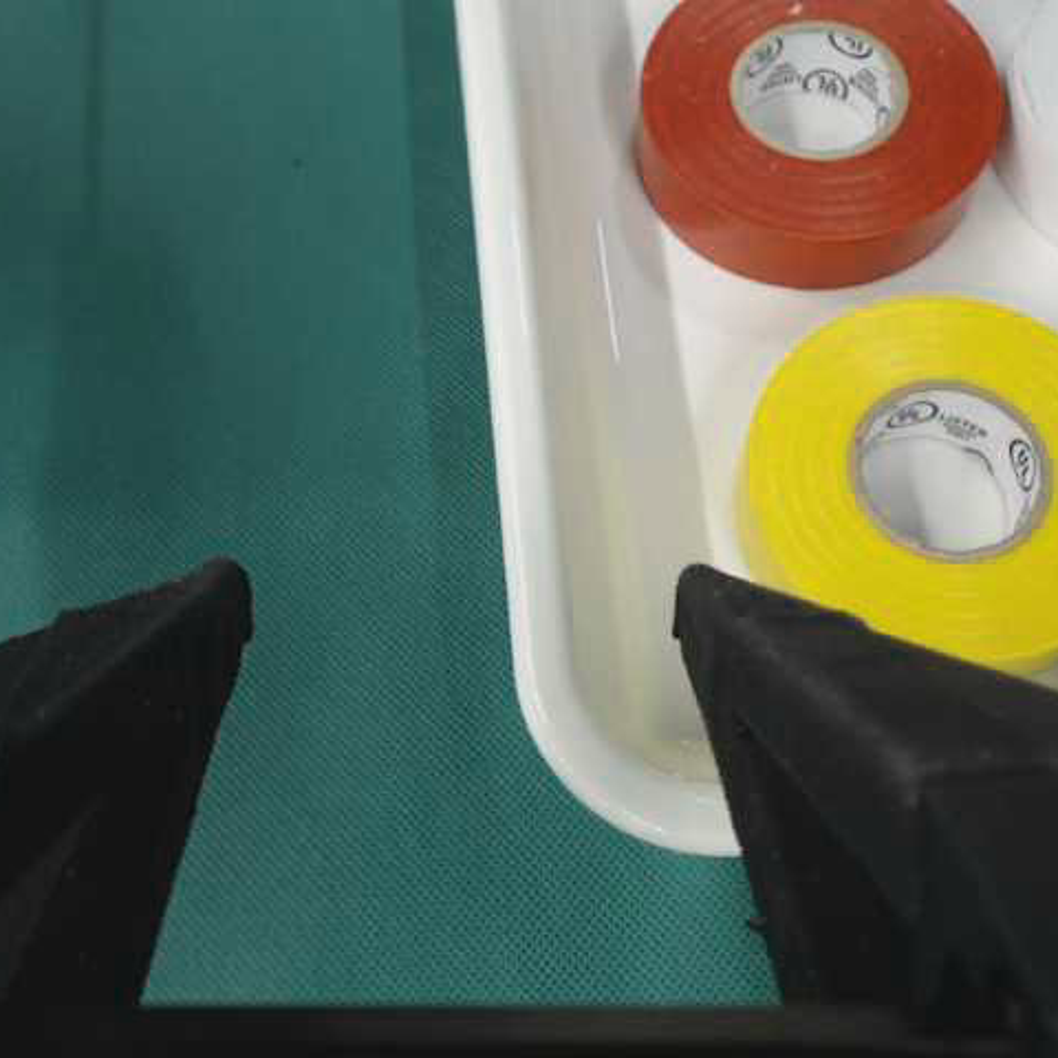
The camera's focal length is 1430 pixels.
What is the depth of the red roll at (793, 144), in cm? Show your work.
Real size ≈ 7.4 cm
Edges: (638, 144), (995, 144)
Size in pixels = 995 − 638 = 357 px
Distance from the camera = focal length × real size ÷ size in pixels = 1430 × 7.4 ÷ 357 = 29.6 cm
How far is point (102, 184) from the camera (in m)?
0.324
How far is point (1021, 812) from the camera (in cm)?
8.4
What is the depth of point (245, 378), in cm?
30.3
